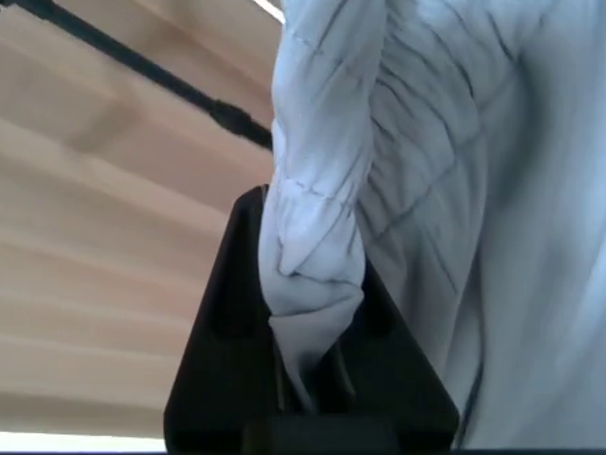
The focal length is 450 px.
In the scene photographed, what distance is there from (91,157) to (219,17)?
345 millimetres

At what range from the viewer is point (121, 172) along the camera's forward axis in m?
0.84

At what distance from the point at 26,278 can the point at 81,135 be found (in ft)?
1.28

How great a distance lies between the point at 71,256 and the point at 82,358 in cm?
43.1

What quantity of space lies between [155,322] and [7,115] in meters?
0.69

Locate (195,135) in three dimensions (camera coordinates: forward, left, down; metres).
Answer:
(0.882, 0.220, -0.186)

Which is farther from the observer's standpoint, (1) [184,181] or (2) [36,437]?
(2) [36,437]

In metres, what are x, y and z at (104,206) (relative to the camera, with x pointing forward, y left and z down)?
(0.903, 0.423, -0.045)

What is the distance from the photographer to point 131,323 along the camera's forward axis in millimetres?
1174

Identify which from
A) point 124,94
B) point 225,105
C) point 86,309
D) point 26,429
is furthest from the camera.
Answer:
point 26,429

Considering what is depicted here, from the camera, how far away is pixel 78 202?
2.855 feet

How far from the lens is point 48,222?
859 millimetres

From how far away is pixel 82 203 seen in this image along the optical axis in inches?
34.41

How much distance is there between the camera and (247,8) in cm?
73.1

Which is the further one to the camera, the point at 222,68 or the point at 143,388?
the point at 143,388

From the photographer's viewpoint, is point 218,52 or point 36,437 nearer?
point 218,52

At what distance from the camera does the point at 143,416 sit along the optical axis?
1.59 metres

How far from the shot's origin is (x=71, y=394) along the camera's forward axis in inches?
52.42

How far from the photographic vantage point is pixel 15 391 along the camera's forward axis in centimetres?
121.5

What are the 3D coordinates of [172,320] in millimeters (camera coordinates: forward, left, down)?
(1235, 374, 264)

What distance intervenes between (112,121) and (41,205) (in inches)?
9.04

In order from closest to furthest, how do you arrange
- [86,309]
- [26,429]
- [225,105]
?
[225,105] < [86,309] < [26,429]

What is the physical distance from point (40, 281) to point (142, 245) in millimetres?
242
